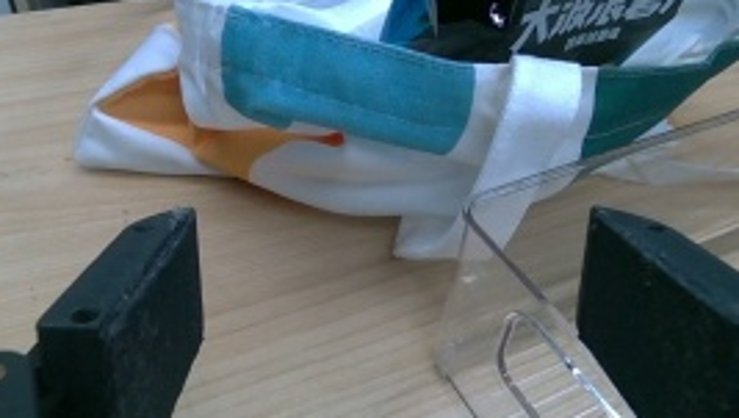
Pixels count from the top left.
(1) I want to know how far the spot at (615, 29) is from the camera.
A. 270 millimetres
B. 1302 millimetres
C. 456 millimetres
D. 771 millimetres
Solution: A.
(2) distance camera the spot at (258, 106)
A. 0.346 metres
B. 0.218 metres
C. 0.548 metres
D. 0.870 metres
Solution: B.
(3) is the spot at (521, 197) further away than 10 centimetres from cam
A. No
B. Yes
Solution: B.
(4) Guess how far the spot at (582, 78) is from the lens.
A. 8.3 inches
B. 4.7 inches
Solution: A.
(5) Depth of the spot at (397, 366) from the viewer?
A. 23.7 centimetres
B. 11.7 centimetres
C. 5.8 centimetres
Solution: A.
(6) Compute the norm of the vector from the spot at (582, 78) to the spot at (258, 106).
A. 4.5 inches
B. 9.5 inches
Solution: A.
